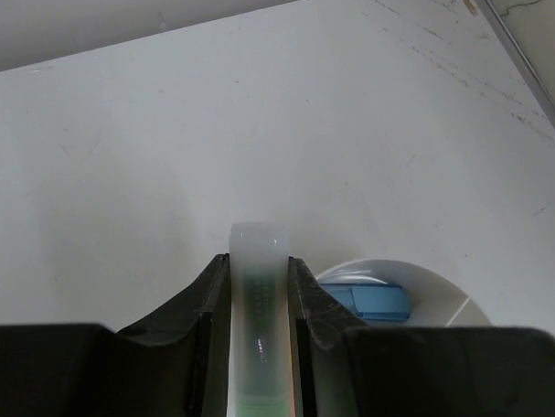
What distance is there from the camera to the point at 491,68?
1.258ft

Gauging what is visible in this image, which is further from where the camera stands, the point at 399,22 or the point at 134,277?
the point at 399,22

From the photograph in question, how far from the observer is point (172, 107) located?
0.336 metres

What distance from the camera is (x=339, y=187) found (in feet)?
1.080

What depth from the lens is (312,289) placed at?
3.75 inches

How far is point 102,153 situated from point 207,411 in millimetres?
304

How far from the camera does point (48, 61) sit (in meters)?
0.340

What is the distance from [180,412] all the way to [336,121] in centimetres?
32.7

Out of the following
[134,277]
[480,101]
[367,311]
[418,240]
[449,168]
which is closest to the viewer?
[367,311]

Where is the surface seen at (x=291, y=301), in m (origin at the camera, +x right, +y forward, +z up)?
(0.003, 0.087, -0.023)

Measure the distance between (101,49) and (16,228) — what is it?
185 millimetres

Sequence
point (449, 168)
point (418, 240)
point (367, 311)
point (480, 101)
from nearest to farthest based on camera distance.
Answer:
point (367, 311), point (418, 240), point (449, 168), point (480, 101)

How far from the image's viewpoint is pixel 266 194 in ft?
1.053

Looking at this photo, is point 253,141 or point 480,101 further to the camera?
point 480,101

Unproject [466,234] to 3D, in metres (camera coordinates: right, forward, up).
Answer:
(0.175, 0.329, -0.024)

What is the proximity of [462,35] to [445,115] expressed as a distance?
0.106m

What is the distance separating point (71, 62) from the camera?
1.120 ft

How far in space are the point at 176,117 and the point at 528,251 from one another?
0.352 m

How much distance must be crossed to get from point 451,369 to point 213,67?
364 mm

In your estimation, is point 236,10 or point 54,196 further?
point 236,10

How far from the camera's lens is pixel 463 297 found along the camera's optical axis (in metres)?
0.222

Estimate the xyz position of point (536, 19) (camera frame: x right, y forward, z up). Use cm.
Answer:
(28.0, 38.7, 20.4)

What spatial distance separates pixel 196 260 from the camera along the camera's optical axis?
0.300 meters
